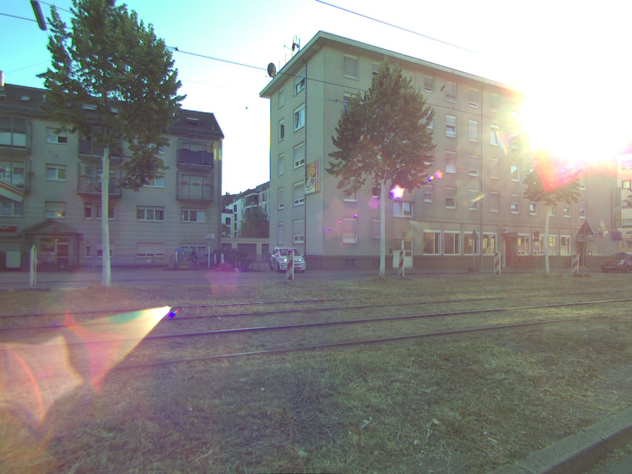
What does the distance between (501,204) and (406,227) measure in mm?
10586

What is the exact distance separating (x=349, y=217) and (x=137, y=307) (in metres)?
19.3

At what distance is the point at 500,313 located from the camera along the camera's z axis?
8808 mm

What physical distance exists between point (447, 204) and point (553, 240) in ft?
46.3

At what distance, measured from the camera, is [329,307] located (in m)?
8.87

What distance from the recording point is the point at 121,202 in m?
33.1

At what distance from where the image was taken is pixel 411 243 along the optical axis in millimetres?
29131

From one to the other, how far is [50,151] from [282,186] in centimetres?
1916

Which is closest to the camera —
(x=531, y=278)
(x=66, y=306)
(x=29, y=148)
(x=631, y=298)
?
(x=66, y=306)

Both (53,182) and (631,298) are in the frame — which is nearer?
(631,298)

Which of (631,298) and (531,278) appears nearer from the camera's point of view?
(631,298)

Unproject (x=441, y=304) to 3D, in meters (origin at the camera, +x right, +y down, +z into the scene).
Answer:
(3.16, 1.62, 9.89)

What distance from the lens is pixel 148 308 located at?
8366 mm

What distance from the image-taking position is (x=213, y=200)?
120 ft

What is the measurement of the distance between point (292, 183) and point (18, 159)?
22.0 m

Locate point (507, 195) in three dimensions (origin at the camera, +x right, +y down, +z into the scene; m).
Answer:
(16.44, -3.39, 34.18)

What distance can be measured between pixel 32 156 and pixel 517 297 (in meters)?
35.1

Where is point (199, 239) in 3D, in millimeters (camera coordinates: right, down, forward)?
(-10939, 190, 35986)

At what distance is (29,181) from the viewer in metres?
30.2

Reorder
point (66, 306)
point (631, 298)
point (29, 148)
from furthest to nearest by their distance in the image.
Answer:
point (29, 148) > point (631, 298) > point (66, 306)

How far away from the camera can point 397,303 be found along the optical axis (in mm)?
9917

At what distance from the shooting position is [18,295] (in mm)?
9099

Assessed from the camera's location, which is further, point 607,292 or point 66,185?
point 66,185
